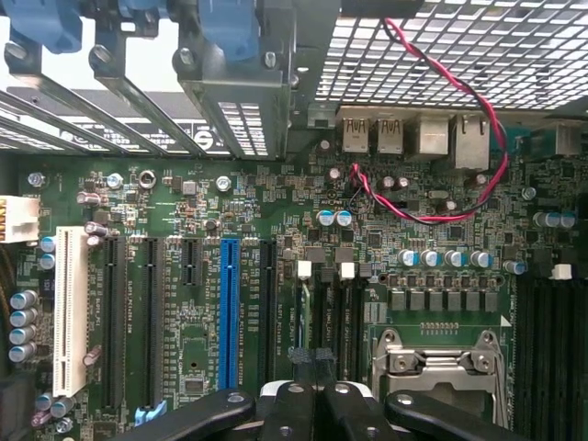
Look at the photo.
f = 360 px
Prompt: What's the camera depth reading for pixel 116,24?
a: 177 millimetres
b: 87 millimetres
Response: b

Prompt: Distance of pixel 291,52 from camera < 160 millimetres?
a: Yes
b: No
Response: a

Prompt: How far back from the lens is pixel 494,54?
a: 166 millimetres
b: 51 millimetres
c: 112 millimetres
d: 76 millimetres
Response: c

Prompt: How far is it from pixel 321,311 over to pixel 402,191?
a: 55 millimetres
b: 79 millimetres
c: 27 millimetres
d: 39 millimetres
Response: b

Prompt: From this vantage point, how far off is pixel 488,398?
a: 109 millimetres
b: 200 millimetres
c: 33 millimetres
d: 60 millimetres
Response: b

Prompt: At what distance from the camera does pixel 395,343 appear?
a: 304 millimetres
b: 199 millimetres
c: 463 millimetres
d: 131 millimetres
Response: b

Prompt: In the actual world, pixel 116,24 is how far from pixel 488,398?
a: 239 millimetres
b: 420 millimetres
Response: a

Prompt: I want to know how far pixel 395,343 is from pixel 291,52.
a: 104 millimetres
b: 260 millimetres
c: 66 millimetres
d: 164 millimetres
Response: d

